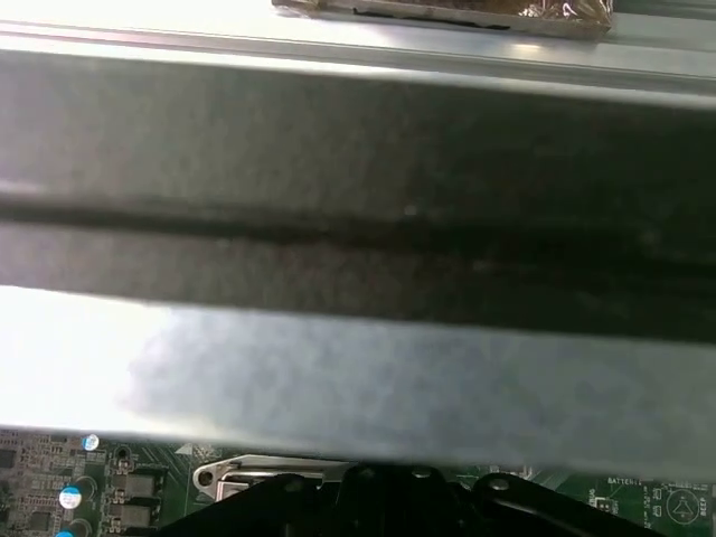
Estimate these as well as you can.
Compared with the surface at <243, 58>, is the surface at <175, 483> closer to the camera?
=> yes
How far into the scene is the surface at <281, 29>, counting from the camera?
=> 20.7 cm
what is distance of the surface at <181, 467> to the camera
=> 16.3 cm
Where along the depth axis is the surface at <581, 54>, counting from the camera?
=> 20.9 cm
